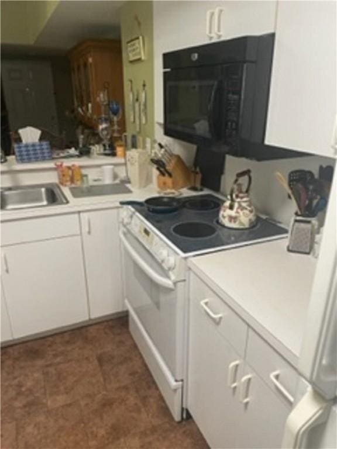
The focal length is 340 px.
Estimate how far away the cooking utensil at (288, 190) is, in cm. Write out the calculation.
Opposite edges: (277, 171), (301, 213)
Real size: about 19.6 cm
Apparent size = sqrt((301 - 277)^2 + (213 - 171)^2) = 48 px
Distance from the camera = focal length * real size / apparent size = 340 * 19.6 / 48 = 138.8 cm
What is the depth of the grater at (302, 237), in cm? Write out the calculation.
Opposite edges: (305, 217), (298, 253)
Real size: about 14.1 cm
Apparent size = sqrt((305 - 298)^2 + (253 - 217)^2) = 37 px
Distance from the camera = focal length * real size / apparent size = 340 * 14.1 / 37 = 129.6 cm
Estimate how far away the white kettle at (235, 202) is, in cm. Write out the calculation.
Opposite edges: (237, 172), (243, 229)
Real size: about 25.5 cm
Apparent size = sqrt((243 - 237)^2 + (229 - 172)^2) = 57 px
Distance from the camera = focal length * real size / apparent size = 340 * 25.5 / 57 = 152.1 cm
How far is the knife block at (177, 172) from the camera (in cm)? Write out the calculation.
Opposite edges: (156, 177), (200, 177)
Real size: about 27.5 cm
Apparent size = 200 - 156 = 44 px
Distance from the camera = focal length * real size / apparent size = 340 * 27.5 / 44 = 212.5 cm
